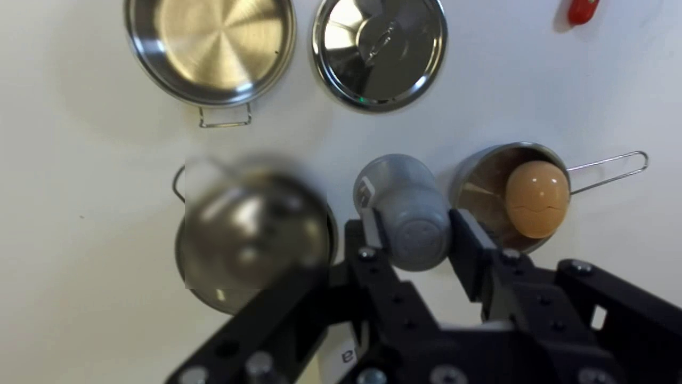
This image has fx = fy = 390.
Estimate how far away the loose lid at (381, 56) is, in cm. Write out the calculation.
Real span ≈ 9.5 cm
Opposite edges: (313, 56), (443, 56)
Span in pixels = 443 − 313 = 130 px
Depth = focal length × real span ÷ span in pixels = 390 × 9.5 ÷ 130 = 28.5 cm
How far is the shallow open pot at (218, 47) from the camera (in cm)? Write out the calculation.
Real span ≈ 9.1 cm
Opposite edges: (139, 64), (288, 64)
Span in pixels = 288 − 139 = 149 px
Depth = focal length × real span ÷ span in pixels = 390 × 9.1 ÷ 149 = 23.8 cm
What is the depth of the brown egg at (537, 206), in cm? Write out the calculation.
Real span ≈ 6.0 cm
Opposite edges: (537, 160), (537, 238)
Span in pixels = 238 − 160 = 78 px
Depth = focal length × real span ÷ span in pixels = 390 × 6.0 ÷ 78 = 30.0 cm
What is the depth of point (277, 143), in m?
0.294
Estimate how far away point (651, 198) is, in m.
0.347
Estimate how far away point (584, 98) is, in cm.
31.5
